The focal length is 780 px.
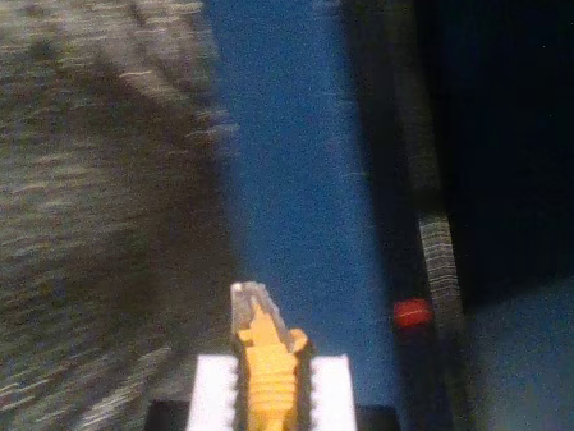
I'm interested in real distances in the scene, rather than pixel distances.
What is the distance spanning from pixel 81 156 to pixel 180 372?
0.252 feet

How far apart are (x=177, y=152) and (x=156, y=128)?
0.41 inches

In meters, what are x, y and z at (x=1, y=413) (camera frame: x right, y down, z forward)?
(-0.083, 0.058, 0.228)

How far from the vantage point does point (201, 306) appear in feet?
0.854

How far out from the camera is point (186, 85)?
0.261 meters

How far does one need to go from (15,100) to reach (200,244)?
0.242ft

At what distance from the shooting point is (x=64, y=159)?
0.241 meters

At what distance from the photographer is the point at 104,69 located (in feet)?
0.813

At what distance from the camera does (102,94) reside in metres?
0.247

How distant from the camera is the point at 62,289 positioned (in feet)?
0.782

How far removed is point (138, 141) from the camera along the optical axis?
0.252 m

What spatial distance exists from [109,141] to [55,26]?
1.51 inches

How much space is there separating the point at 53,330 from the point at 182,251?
4.8cm

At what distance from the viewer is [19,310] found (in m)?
0.232

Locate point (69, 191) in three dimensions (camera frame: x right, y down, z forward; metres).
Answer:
(-0.067, -0.008, 0.241)

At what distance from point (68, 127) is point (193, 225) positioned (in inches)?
2.02

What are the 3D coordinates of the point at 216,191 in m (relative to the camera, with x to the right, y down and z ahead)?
(-0.024, -0.008, 0.265)

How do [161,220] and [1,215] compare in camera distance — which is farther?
[161,220]

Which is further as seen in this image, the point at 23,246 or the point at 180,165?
the point at 180,165

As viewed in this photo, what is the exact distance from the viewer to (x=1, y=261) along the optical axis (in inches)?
9.04
